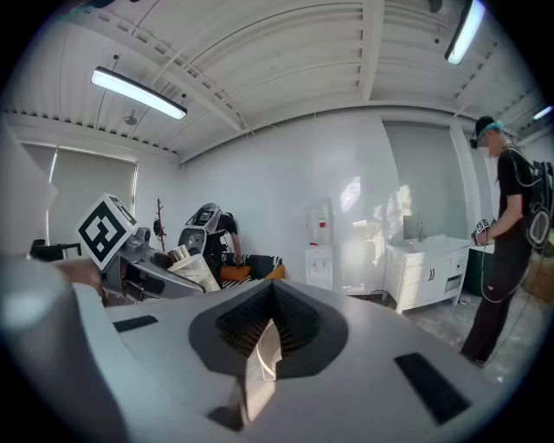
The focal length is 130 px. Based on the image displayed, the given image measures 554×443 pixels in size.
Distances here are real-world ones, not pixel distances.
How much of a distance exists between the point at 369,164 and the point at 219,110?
6.931ft

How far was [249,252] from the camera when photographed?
2.007 meters

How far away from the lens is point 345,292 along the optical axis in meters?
1.490

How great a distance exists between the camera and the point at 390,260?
1.222 metres

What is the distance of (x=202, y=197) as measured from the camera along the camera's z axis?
242.2cm

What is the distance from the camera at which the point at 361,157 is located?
1.455 metres

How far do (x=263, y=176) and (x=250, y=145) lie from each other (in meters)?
0.652

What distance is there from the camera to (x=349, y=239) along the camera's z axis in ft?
4.944

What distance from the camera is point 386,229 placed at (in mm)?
1340

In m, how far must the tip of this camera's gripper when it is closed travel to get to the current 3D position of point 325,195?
1.681

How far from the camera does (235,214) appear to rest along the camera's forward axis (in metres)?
2.117

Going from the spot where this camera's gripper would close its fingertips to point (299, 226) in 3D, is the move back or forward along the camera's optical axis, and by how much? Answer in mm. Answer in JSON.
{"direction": "forward", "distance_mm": 1632}

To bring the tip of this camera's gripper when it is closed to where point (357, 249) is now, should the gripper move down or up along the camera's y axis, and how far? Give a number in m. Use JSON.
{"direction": "down", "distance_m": 0.382}

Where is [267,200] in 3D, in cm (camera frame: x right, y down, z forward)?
(-11.6, -22.1, 191.0)

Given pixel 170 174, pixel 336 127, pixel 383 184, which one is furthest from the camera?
pixel 170 174

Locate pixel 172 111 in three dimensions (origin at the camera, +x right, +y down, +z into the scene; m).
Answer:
(-1.192, -1.206, 1.022)

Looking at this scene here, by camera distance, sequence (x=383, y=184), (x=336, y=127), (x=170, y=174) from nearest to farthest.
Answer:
(x=383, y=184) < (x=336, y=127) < (x=170, y=174)

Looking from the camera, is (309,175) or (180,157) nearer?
(309,175)

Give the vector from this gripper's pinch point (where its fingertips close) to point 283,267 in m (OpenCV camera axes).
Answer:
(0.117, 0.699, 1.680)

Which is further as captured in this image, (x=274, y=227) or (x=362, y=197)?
(x=274, y=227)

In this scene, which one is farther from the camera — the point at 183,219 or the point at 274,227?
the point at 183,219

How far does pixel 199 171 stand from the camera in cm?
248.8

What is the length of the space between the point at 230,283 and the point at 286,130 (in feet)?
7.971

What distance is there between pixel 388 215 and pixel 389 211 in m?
0.060

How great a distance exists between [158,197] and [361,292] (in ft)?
12.954

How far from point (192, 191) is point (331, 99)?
306.5cm

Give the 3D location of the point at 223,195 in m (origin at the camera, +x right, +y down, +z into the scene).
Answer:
(-0.925, -0.359, 2.218)
